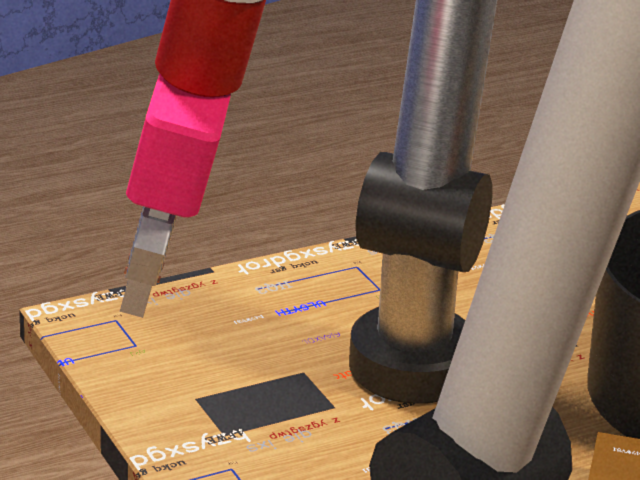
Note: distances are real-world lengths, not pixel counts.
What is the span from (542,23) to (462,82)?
273.9cm

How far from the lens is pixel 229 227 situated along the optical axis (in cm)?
325.8

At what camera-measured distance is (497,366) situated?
3.397ft

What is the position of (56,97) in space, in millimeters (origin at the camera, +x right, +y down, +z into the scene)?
(-493, -266, 3664)

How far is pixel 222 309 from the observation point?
1.57 m

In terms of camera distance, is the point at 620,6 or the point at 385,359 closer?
the point at 620,6

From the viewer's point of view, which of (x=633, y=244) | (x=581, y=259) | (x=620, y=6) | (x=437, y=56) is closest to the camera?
(x=620, y=6)

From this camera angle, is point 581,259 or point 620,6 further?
point 581,259

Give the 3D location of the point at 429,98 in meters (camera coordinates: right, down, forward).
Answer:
(0.077, -0.100, 1.387)

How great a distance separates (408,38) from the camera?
3978mm

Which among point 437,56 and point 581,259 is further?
point 437,56

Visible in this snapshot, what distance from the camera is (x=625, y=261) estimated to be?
1.51 m

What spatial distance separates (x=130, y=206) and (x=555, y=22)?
1192mm

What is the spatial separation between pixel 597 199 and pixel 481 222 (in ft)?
1.57

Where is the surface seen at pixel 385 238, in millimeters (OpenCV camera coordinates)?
(47, -1, 1419)

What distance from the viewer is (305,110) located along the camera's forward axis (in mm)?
3662

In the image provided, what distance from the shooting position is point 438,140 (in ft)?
4.57

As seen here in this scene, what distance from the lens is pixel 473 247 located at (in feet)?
4.70

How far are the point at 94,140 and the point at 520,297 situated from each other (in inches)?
101.14

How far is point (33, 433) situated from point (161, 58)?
63.30 inches

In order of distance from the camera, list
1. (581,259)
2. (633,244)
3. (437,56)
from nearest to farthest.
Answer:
1. (581,259)
2. (437,56)
3. (633,244)

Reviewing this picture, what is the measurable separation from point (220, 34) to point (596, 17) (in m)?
0.32

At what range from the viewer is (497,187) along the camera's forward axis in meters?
3.43
